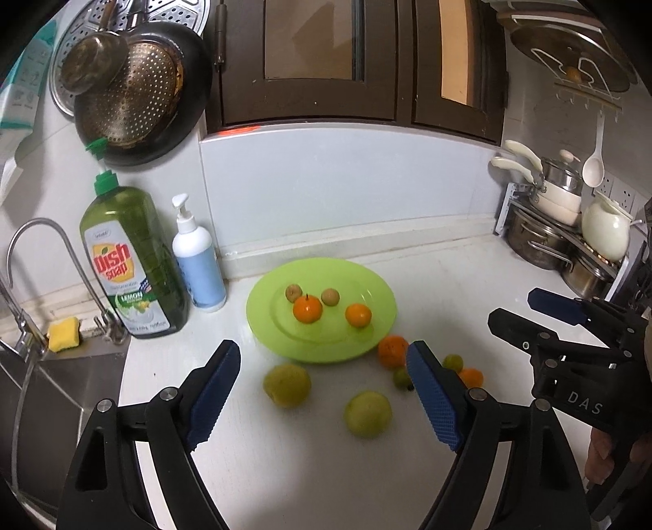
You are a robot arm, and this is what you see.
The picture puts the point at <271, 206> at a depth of 39.8 centimetres.
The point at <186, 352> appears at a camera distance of 30.5 centimetres.
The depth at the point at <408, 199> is 47.6 centimetres.
